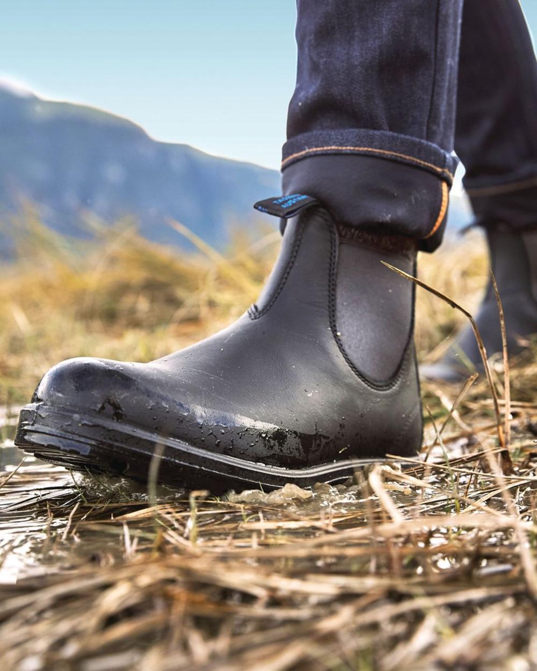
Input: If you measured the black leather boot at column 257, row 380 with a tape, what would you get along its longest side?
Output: Roughly 30.3 centimeters
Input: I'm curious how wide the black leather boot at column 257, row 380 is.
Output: Roughly 12.8 centimeters
